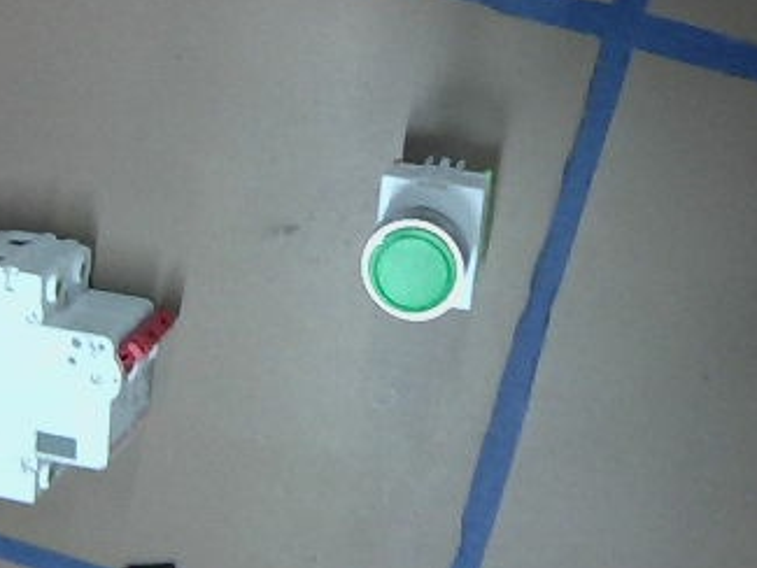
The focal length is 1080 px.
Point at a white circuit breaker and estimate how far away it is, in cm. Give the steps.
Location: (40, 357)
Edges: (21, 501), (48, 235)
Size in pixels = √((48 - 21)² + (501 - 235)²) = 267 px
Real size ≈ 8.4 cm
Distance = focal length × real size / size in pixels = 1080 × 8.4 / 267 = 34.0 cm
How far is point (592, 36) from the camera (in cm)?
32.1
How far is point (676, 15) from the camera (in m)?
0.316
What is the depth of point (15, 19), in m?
0.345
